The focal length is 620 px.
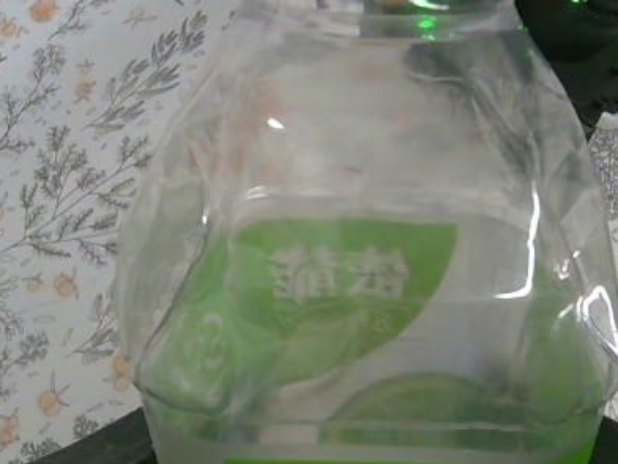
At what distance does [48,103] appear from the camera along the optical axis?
0.425 metres

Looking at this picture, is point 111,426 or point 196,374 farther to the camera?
point 111,426

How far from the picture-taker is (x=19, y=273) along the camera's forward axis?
391 mm

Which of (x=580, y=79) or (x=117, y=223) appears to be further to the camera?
(x=117, y=223)

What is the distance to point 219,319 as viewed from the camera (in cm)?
6.3

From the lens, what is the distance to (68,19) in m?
0.443

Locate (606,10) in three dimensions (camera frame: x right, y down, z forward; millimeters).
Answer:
(112, -83, 227)

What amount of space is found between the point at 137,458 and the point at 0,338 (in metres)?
0.340

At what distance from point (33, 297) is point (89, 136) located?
0.107 metres

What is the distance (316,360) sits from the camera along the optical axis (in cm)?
6.0

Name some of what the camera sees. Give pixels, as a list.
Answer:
- green-labelled bottle [374,295]

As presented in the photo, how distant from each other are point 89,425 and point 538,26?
0.312 meters

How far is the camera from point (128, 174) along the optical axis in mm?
402

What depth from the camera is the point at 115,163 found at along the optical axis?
0.405 m

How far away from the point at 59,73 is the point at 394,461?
1.435 ft

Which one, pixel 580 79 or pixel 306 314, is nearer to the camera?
pixel 306 314

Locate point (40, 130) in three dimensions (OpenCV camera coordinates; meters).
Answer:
(-0.172, -0.065, 0.420)

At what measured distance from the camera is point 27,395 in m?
0.368
